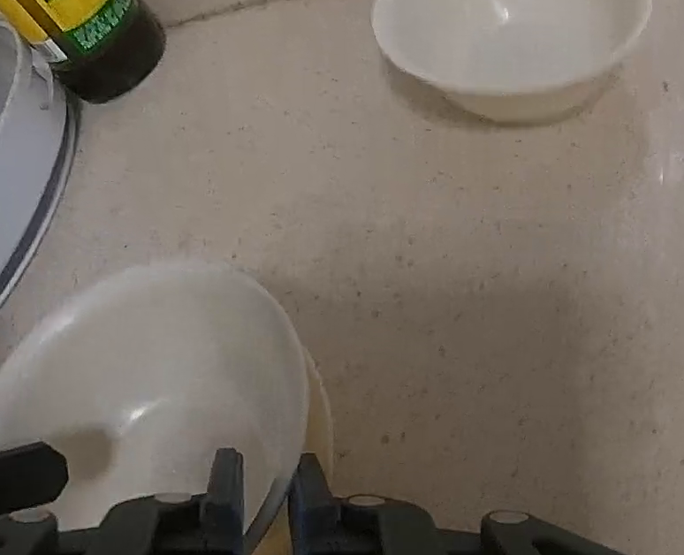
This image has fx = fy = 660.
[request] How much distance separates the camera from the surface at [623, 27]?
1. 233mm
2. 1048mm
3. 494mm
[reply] 1. 233mm
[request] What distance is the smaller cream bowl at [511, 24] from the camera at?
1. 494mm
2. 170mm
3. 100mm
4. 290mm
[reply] 4. 290mm
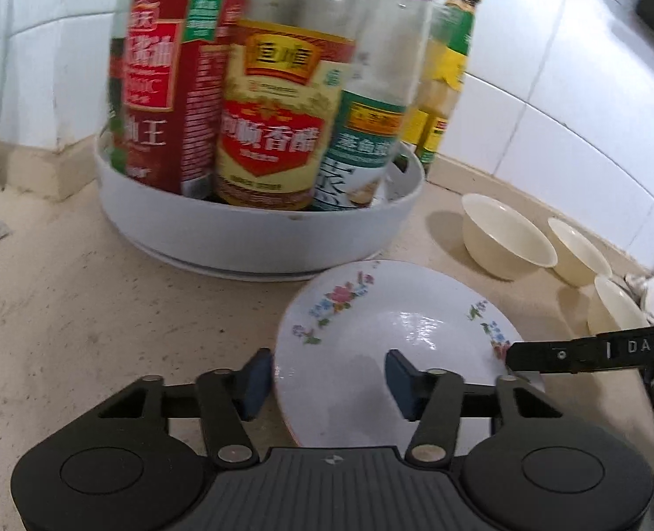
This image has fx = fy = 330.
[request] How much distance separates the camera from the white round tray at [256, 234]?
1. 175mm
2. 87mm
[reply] 1. 175mm
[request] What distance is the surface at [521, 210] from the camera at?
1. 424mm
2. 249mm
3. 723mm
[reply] 1. 424mm
